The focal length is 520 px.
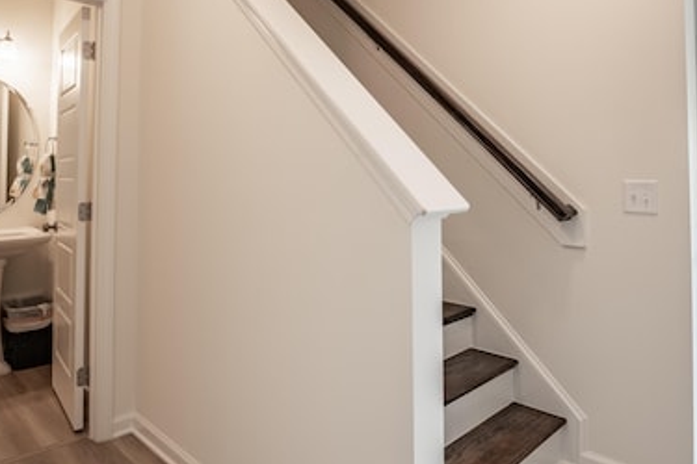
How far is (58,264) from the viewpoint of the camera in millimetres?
3099

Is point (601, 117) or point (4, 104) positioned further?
point (4, 104)

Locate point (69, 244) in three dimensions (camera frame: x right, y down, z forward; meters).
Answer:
(-1.35, 0.05, 2.82)

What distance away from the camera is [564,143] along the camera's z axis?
2.07m

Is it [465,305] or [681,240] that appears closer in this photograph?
[681,240]

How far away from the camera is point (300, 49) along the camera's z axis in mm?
1672

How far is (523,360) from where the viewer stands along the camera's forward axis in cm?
226

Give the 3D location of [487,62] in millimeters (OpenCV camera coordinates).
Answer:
(663, -800, 2353)

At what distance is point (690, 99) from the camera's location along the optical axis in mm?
1738

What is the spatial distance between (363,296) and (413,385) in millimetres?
272

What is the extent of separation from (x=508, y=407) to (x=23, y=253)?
10.9ft

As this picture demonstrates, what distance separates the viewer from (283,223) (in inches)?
68.0

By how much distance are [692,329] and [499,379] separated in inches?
31.5

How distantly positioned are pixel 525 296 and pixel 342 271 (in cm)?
111

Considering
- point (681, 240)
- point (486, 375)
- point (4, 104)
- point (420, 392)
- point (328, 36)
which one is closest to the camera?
point (420, 392)

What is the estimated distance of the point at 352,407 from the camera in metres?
1.49

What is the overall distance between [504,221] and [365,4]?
1.57 meters

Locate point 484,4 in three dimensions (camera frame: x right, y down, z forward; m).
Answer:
(0.64, -1.07, 2.34)

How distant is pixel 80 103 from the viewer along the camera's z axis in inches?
106

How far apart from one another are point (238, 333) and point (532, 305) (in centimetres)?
122

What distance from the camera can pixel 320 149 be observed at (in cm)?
156

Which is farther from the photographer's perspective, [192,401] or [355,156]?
[192,401]

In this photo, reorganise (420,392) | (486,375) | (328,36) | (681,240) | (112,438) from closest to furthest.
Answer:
(420,392) → (681,240) → (486,375) → (112,438) → (328,36)
